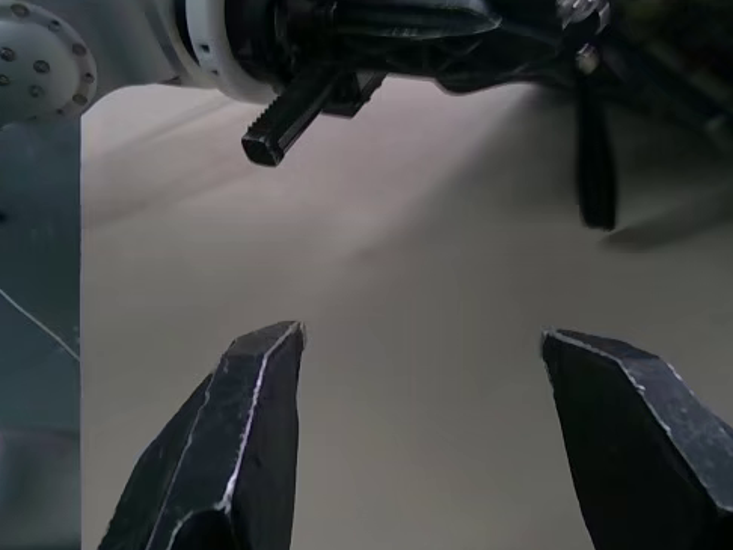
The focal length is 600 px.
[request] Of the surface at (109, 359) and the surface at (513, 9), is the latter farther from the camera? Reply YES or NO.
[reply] NO.
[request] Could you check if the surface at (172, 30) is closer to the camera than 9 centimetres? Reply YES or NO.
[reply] NO.
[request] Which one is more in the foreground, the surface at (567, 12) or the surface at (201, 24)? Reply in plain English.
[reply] The surface at (567, 12), it seems.
